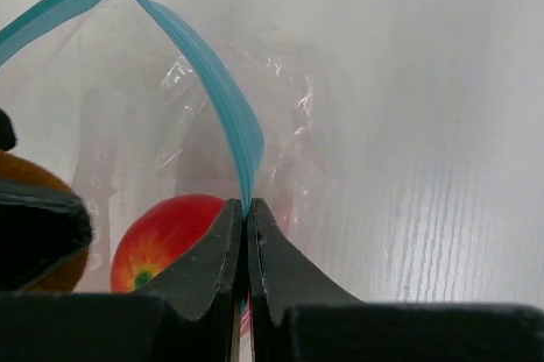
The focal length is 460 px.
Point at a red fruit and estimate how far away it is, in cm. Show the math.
Position in the image: (172, 226)
Opposite edges: (111, 276), (211, 195)
Size in the image = √((211 - 111)² + (276 - 195)²) = 129 px
Real size ≈ 6.1 cm
Distance from the camera = focal length × real size / size in the image = 460 × 6.1 / 129 = 21.8 cm
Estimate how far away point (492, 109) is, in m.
0.268
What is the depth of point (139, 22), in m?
0.303
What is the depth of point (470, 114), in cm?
26.9
